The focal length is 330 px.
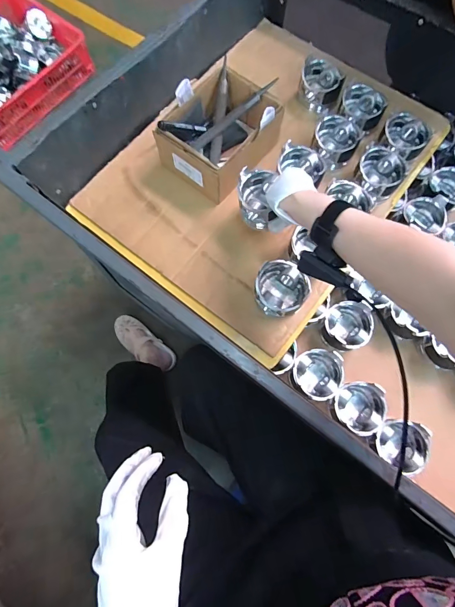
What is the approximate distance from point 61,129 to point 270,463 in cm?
62.6

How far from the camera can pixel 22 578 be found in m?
0.942

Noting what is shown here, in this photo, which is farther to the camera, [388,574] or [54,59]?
[54,59]

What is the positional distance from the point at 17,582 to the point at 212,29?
1.493 meters

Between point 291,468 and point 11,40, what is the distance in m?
1.744

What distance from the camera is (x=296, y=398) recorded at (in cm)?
40.7

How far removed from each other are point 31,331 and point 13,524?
588 millimetres

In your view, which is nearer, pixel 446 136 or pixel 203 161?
pixel 203 161

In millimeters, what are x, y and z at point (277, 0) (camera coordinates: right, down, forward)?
(114, -694, 759)

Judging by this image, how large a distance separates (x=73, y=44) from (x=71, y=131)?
1.155m

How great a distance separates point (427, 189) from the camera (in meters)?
0.713

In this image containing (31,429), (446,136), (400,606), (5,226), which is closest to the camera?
(400,606)

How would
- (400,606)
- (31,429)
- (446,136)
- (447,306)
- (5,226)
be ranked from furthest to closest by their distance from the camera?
(5,226) → (31,429) → (446,136) → (447,306) → (400,606)

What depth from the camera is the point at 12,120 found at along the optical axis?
1.300m

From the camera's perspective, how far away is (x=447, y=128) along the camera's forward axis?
71.4 centimetres

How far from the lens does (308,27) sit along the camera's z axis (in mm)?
767

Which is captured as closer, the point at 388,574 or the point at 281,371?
the point at 388,574

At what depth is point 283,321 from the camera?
1.875 feet

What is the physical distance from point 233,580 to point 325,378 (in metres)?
0.328

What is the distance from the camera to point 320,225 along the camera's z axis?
0.392 m

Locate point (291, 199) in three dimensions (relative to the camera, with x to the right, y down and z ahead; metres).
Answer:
(0.083, -0.135, 0.429)

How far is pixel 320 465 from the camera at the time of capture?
46.1 cm

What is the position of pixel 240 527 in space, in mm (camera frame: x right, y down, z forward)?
(19, 327, 483)
